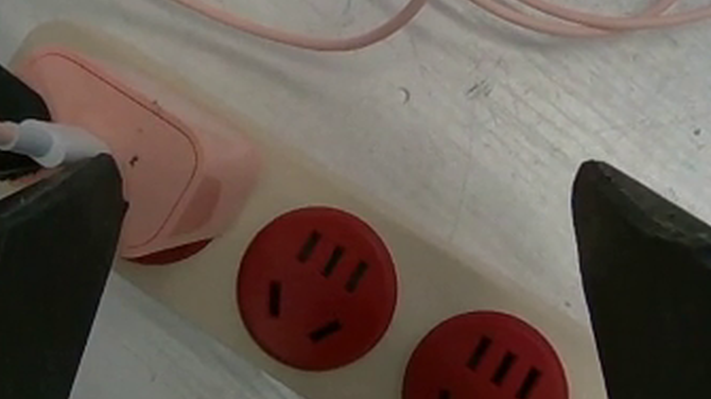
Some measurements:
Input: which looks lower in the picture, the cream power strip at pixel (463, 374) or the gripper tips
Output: the cream power strip at pixel (463, 374)
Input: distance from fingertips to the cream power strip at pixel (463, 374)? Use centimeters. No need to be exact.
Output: 7
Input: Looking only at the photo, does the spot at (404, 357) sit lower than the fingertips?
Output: yes
